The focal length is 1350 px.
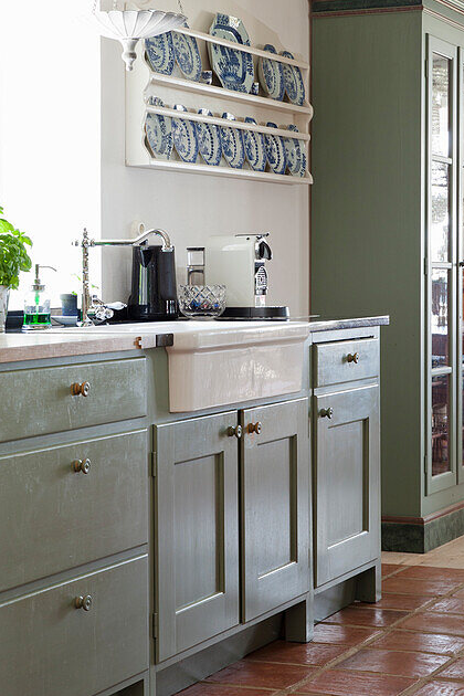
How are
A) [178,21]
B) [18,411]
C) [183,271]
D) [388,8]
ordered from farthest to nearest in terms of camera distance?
[388,8] > [183,271] > [178,21] > [18,411]

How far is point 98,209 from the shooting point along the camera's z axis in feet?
13.4

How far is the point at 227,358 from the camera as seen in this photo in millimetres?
3378

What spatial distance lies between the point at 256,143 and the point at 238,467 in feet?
6.14

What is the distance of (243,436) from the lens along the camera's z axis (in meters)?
3.51

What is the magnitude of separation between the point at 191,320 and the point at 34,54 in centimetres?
96

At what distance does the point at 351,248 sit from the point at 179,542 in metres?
2.57

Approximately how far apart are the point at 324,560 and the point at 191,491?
0.91 m

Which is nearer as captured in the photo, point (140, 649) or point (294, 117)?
point (140, 649)

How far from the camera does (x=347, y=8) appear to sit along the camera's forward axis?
5.49 meters

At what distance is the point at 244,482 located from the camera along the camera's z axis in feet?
11.5

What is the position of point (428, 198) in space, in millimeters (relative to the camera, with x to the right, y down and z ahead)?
(792, -606, 5463)

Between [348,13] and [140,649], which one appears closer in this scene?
[140,649]

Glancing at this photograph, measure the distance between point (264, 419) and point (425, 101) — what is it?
2251 millimetres

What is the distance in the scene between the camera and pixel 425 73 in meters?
5.41

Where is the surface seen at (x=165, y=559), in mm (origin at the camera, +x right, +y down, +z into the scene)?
(-156, 492, 3154)

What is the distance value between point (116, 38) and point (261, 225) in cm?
155

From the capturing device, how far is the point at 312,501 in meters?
3.96

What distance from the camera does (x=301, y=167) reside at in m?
5.38

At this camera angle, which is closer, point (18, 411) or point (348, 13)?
point (18, 411)

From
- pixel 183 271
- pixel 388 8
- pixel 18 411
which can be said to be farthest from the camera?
pixel 388 8

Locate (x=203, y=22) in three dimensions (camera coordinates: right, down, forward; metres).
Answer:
(-0.10, -1.14, 4.67)

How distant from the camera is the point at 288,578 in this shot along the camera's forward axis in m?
3.80
